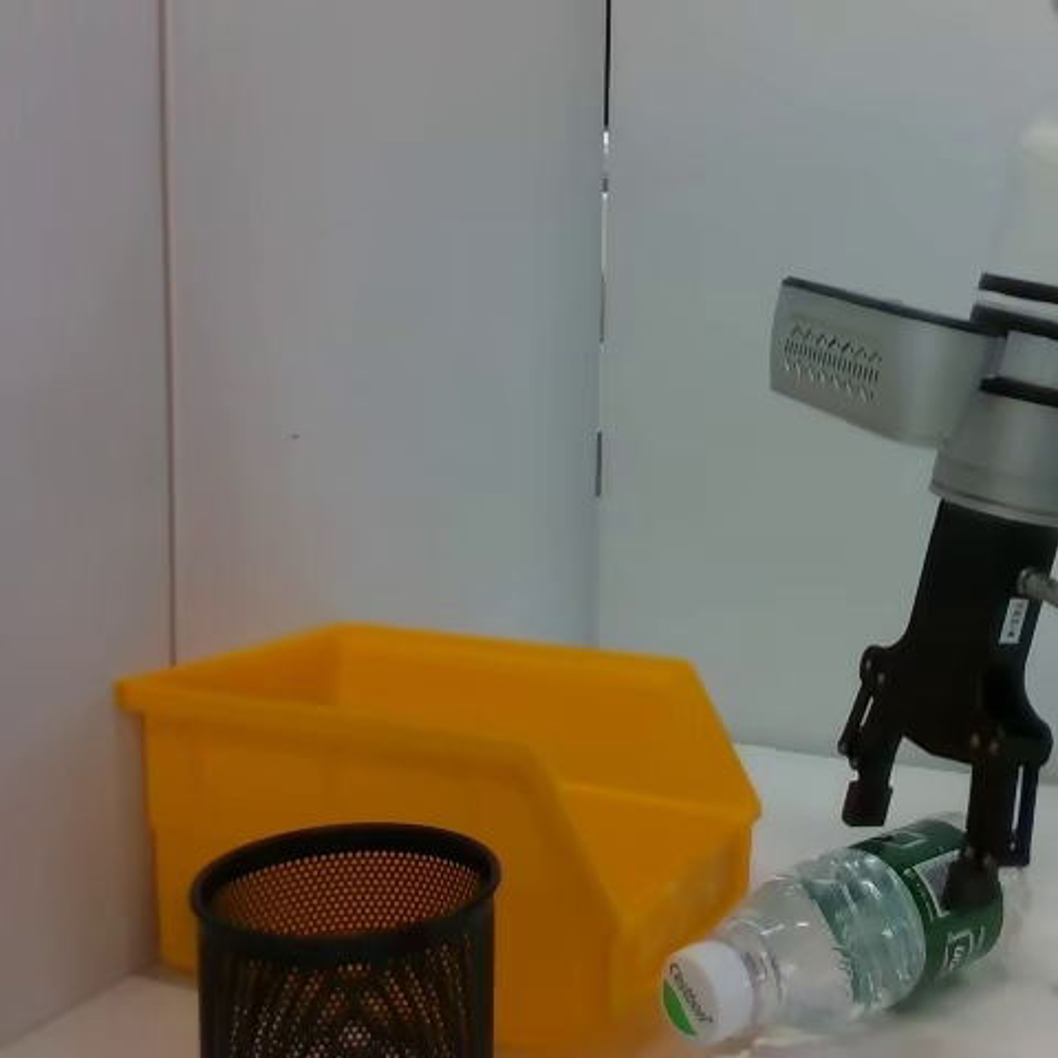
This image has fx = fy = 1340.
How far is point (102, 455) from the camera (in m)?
0.500
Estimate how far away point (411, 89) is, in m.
0.675
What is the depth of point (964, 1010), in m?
0.525
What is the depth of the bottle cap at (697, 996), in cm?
45.2
